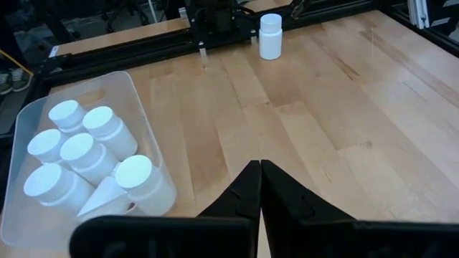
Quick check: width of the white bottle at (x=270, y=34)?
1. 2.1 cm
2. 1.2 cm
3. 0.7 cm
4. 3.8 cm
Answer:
4
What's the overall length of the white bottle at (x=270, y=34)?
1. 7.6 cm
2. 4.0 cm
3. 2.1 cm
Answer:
1
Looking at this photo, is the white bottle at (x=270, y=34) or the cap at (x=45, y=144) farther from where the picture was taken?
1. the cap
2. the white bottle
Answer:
2
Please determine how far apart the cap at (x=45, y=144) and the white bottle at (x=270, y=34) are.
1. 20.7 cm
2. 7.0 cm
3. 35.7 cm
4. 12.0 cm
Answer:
3
